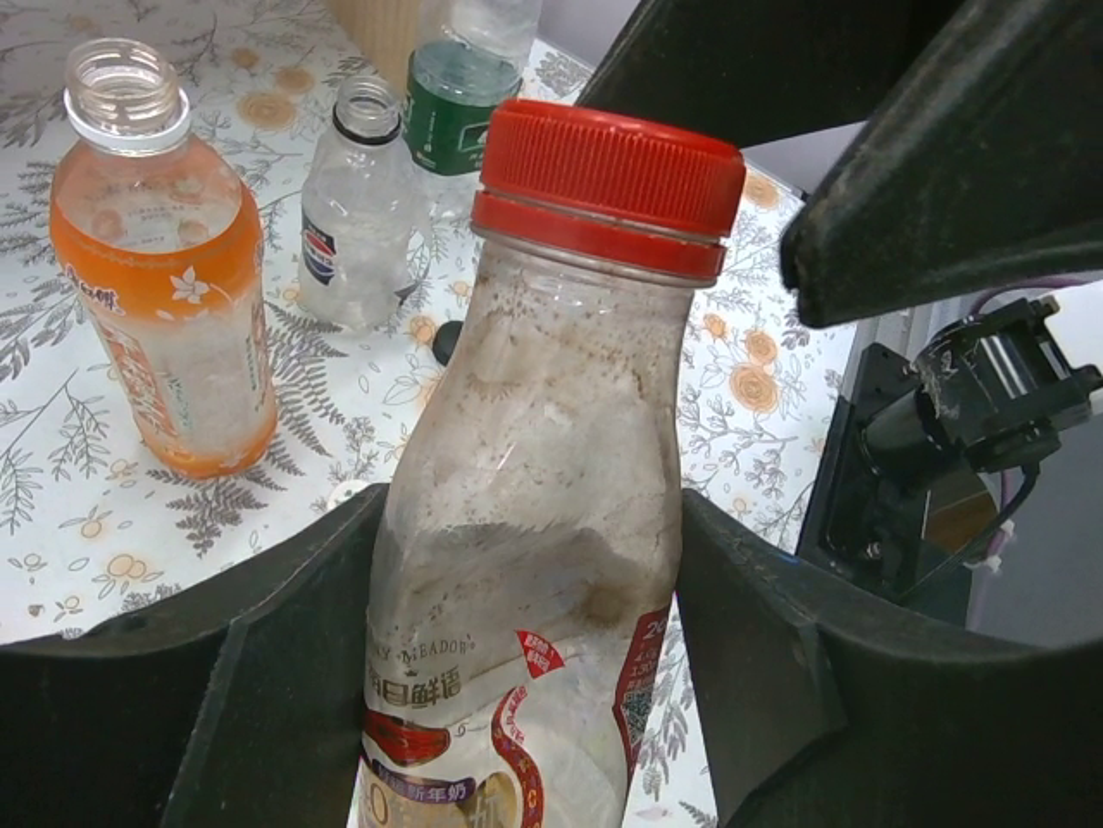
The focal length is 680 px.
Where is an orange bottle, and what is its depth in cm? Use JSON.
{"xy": [155, 223], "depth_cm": 20.3}
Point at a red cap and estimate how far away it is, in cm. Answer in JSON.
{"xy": [641, 194], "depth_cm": 8.8}
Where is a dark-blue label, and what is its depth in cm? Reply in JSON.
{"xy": [319, 249], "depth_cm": 35.2}
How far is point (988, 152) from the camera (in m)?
0.06
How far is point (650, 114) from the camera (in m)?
0.12
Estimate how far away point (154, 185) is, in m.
0.20
